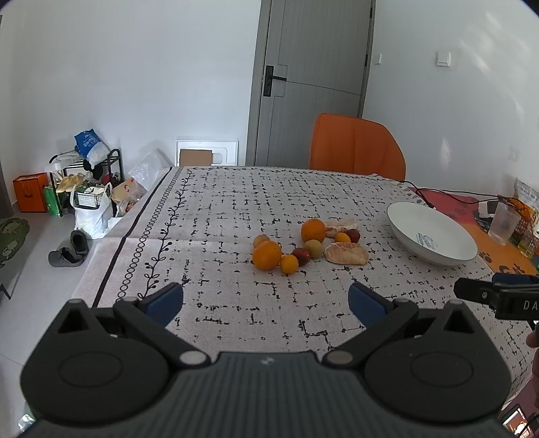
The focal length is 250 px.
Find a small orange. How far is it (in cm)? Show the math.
Position in the image: (266, 254)
Opposite edges: (266, 240), (266, 270)
Apparent span = 270 − 240 = 30 px
True span ≈ 3.7 cm
Depth = focal length × true span / apparent span = 250 × 3.7 / 30 = 30.8 cm
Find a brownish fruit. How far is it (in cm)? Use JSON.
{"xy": [302, 254], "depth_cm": 32.8}
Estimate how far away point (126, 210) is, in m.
1.545
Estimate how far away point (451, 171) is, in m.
0.934
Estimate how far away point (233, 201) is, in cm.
47.4
